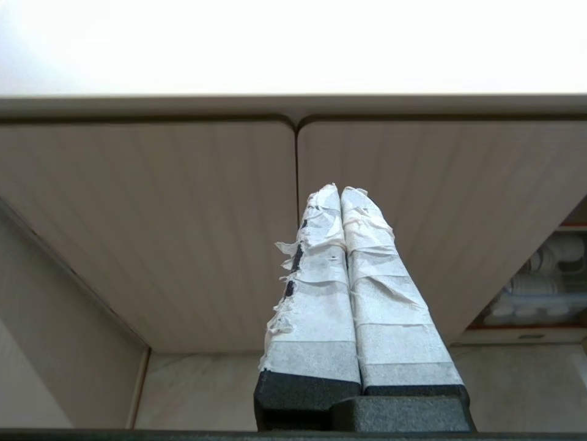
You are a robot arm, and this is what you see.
**I need to know which is nearer the camera, pixel (284, 177) or pixel (453, 340).**
pixel (284, 177)

**Which one is less deep in the scene, pixel (21, 150) or pixel (131, 267)?**
pixel (21, 150)

**Looking at this photo, what's the depth of pixel (548, 82)?**
0.417 meters

**Looking at this photo, what's the depth of pixel (481, 67)?**
0.436 meters

**Depth of pixel (276, 68) from the viewer?**
0.438 meters

**In the actual world, pixel (481, 67) is how far from pixel (453, 340)?**
0.808 meters

**Pixel (548, 82) to pixel (284, 177), how far?**
0.314 meters

